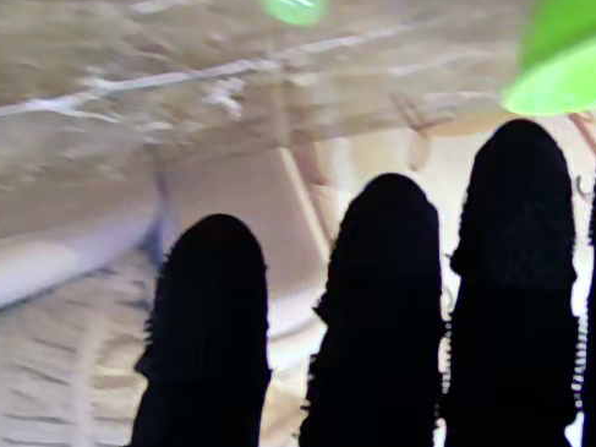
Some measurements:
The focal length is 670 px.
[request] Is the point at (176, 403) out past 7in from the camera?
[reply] No.
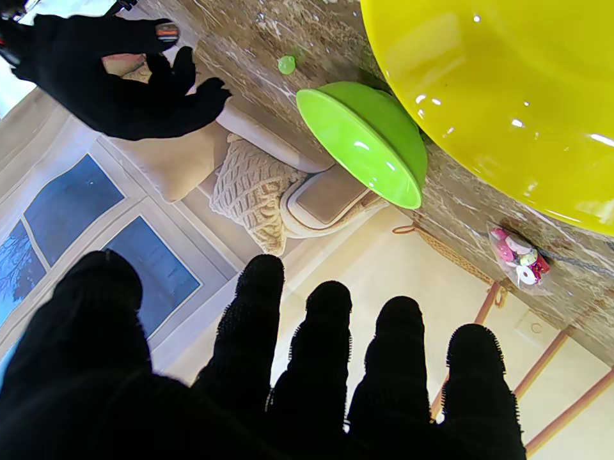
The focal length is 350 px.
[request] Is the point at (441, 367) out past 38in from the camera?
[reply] No.
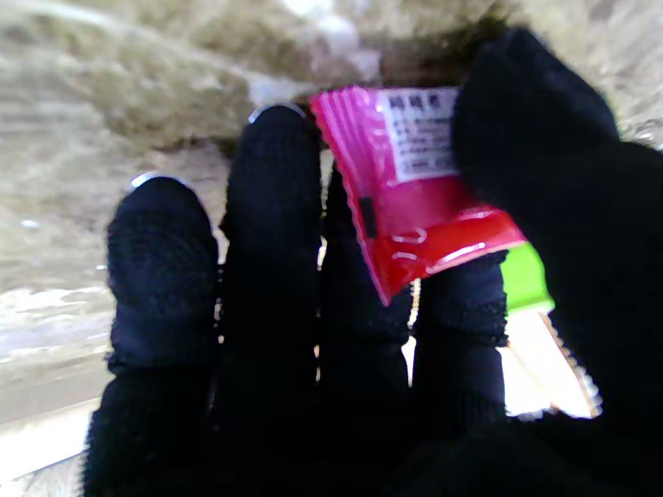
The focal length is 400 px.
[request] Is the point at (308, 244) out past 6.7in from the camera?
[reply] No.
